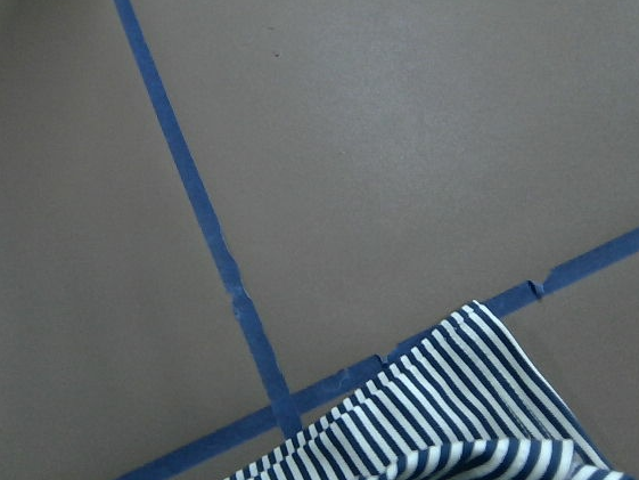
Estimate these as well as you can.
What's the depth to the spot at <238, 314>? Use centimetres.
About 25.7 centimetres.
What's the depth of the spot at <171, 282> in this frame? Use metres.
About 0.267 metres.
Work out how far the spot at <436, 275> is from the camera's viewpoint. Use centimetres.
About 25.0 centimetres.
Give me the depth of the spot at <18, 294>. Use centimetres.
About 27.7 centimetres.
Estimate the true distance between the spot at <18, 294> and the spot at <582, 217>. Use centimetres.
About 28.7 centimetres.
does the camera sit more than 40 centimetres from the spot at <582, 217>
No.
